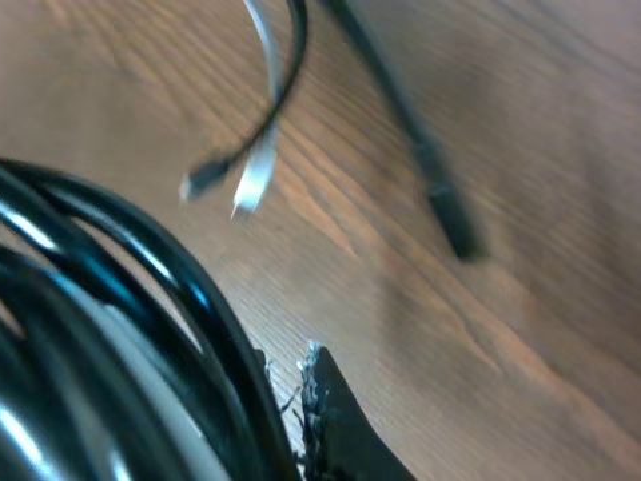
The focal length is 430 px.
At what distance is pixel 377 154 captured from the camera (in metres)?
0.306

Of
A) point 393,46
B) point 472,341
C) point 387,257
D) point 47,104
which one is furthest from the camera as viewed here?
point 47,104

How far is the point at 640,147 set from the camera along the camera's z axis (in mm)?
283

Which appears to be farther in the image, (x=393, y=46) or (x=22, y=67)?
(x=22, y=67)

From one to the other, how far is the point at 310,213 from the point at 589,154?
0.180 m

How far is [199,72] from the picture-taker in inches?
13.70

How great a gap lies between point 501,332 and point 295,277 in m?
0.129

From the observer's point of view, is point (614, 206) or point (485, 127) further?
point (485, 127)

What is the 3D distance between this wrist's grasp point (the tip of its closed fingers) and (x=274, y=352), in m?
0.189

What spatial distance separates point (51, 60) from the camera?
377mm

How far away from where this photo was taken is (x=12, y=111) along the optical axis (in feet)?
1.208

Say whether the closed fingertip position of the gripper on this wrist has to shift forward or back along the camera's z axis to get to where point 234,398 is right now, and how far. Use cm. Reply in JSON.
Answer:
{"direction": "back", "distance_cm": 2.6}

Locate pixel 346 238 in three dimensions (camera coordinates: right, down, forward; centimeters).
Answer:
(1.7, -0.1, 29.3)

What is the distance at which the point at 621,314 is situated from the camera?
0.259 m

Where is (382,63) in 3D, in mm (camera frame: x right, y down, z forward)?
(45, -131, 325)

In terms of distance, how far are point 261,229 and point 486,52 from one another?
202 millimetres

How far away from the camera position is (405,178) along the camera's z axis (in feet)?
0.979

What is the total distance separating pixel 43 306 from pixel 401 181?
0.259 m

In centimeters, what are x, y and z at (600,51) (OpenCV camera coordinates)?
(18.5, -12.6, 30.4)

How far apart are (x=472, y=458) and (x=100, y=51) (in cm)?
42.4

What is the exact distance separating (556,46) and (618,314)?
7.17 inches

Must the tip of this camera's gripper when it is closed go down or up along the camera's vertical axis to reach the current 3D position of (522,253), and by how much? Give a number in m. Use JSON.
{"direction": "up", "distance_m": 0.027}

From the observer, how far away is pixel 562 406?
9.85 inches

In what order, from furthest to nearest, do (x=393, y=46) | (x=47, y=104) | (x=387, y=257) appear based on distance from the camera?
1. (x=47, y=104)
2. (x=393, y=46)
3. (x=387, y=257)

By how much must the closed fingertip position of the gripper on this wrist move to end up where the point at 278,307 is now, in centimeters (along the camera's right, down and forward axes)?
(-1.9, 1.0, 19.2)

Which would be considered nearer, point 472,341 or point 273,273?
point 472,341

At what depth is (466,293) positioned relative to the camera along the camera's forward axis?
0.273 meters
